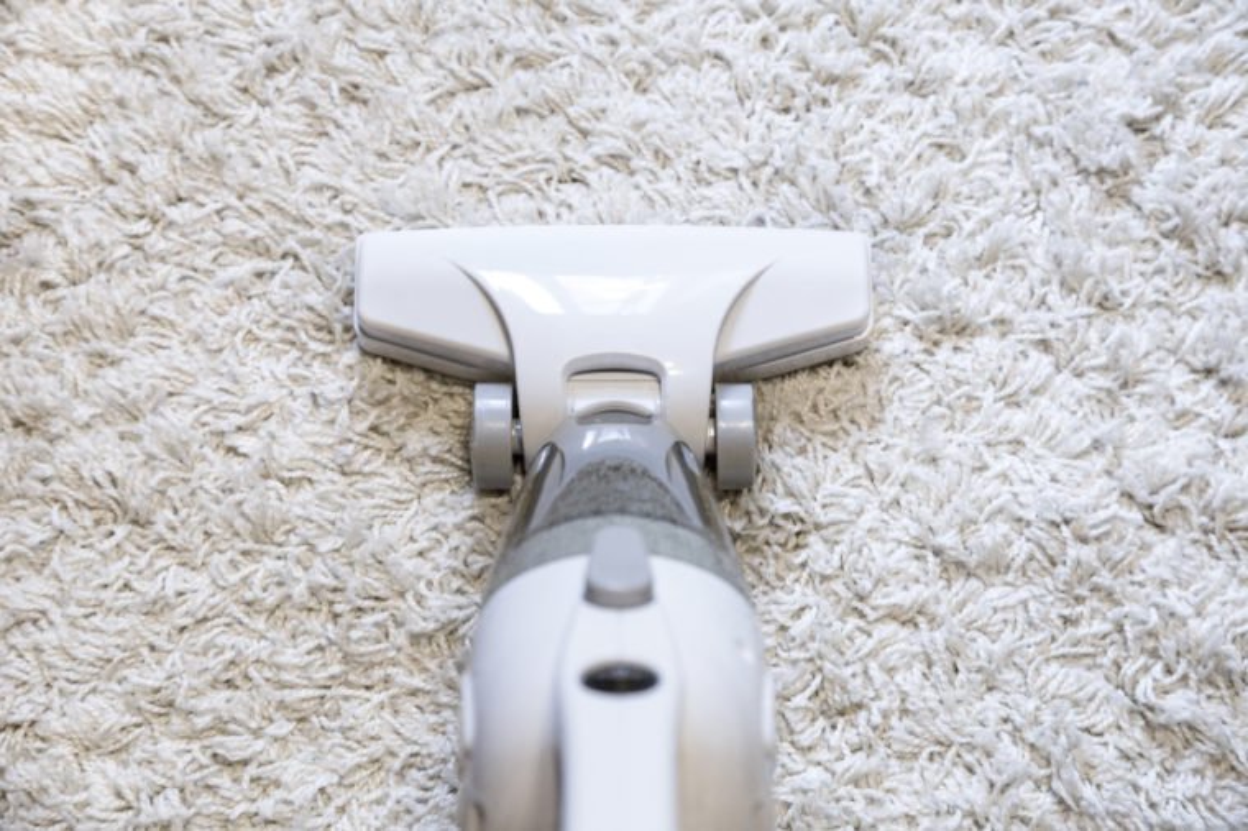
* **the gray wheel at (x=491, y=437) span across:** 0.019 meters.
* **larger by longest dimension, the white plastic housing at (x=611, y=306) vs the gray wheel at (x=491, y=437):** The white plastic housing.
